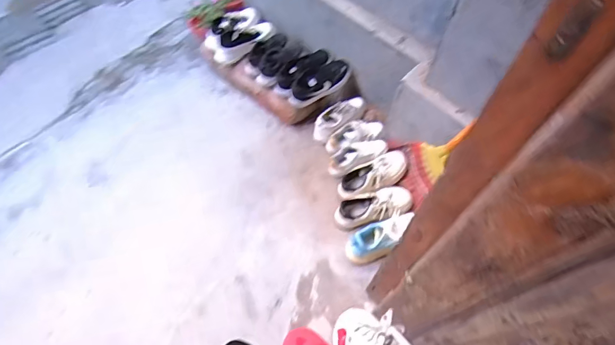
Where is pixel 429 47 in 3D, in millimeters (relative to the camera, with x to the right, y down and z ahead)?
(389, -398, 1290)

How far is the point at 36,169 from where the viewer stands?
1.506 metres

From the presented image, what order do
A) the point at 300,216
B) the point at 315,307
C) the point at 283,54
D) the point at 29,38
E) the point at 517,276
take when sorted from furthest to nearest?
the point at 29,38 → the point at 283,54 → the point at 300,216 → the point at 315,307 → the point at 517,276

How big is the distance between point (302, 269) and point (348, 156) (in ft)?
1.361

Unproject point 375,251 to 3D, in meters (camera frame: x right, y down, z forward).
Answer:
(0.208, 0.242, 1.236)

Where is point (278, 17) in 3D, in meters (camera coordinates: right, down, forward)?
(-0.122, -0.655, 1.704)

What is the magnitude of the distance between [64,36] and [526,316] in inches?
91.69

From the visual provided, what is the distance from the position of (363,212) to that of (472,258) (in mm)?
783

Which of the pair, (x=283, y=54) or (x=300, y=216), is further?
(x=283, y=54)

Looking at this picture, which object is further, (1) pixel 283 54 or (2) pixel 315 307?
(1) pixel 283 54

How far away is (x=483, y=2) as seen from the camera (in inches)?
37.56

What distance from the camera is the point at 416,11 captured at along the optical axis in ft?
4.123

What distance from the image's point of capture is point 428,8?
1.218m

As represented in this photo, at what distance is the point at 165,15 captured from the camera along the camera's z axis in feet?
6.914

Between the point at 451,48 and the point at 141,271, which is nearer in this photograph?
the point at 451,48

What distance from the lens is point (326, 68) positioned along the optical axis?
57.06 inches

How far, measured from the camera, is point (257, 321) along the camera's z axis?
119.0cm

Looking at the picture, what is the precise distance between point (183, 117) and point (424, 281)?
4.104ft

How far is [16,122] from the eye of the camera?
5.943 feet

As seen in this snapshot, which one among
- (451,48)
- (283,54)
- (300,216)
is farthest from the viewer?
(283,54)

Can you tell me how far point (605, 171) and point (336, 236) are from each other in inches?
41.52

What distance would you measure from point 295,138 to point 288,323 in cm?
67.2

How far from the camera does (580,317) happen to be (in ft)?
1.487
